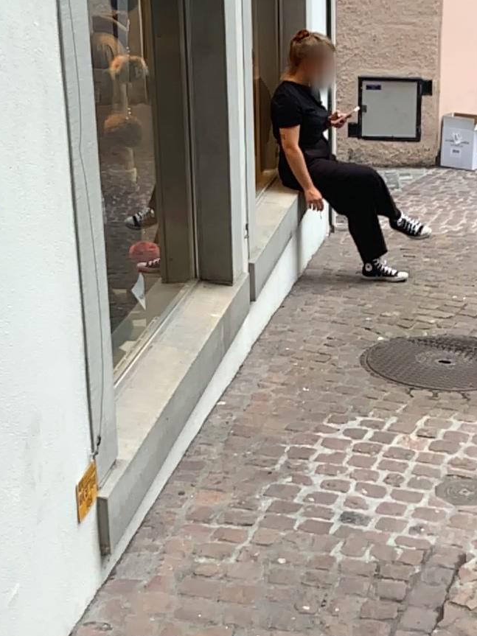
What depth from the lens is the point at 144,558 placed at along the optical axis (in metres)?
3.35

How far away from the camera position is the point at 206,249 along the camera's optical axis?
471cm

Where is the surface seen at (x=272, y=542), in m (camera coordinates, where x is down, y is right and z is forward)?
(0.65, 0.10, 3.44)

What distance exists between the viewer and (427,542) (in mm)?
3404

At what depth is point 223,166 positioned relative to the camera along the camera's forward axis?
4649 mm

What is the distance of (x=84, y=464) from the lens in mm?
3089

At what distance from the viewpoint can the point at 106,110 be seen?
4207mm

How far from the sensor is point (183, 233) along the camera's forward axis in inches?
183

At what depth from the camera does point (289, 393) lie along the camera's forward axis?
463cm

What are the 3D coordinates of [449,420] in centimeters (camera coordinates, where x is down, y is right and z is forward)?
(38, 78, 432)

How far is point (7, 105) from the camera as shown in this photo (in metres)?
2.46
